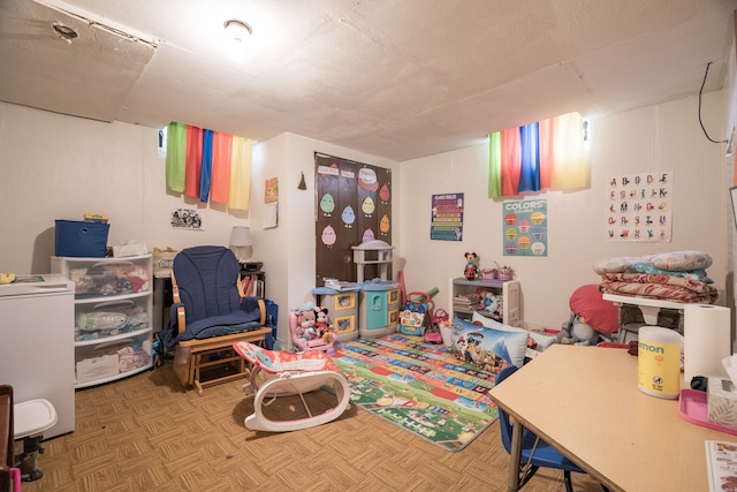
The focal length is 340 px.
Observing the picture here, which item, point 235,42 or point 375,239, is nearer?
point 235,42

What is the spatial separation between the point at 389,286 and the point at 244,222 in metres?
1.97

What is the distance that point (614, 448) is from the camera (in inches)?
32.4

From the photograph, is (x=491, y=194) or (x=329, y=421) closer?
(x=329, y=421)

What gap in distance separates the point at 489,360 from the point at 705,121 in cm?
260

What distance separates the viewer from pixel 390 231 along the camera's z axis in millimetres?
4871

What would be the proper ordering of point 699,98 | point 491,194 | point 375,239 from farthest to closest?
1. point 375,239
2. point 491,194
3. point 699,98

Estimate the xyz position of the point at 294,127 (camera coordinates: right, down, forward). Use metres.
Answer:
(-0.78, -1.24, 3.51)

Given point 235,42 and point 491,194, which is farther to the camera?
point 491,194

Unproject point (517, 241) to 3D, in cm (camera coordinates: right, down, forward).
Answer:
(168, -5, 379)

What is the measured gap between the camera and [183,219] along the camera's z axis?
3.70 m

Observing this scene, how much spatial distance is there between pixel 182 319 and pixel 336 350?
157 centimetres

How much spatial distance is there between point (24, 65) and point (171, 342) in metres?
2.12

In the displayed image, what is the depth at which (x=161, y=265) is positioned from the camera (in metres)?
3.36

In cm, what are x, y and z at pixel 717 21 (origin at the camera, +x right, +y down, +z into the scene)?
(188, -121, 180)

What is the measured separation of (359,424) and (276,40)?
2.45 meters

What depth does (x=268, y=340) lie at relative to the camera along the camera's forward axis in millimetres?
3180

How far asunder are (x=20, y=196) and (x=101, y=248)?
32.7 inches

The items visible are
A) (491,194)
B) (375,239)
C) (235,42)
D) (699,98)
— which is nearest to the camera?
(235,42)

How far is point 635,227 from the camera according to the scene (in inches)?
119

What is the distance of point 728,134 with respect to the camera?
214 cm

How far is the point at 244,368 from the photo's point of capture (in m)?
3.01

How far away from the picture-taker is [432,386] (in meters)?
2.72
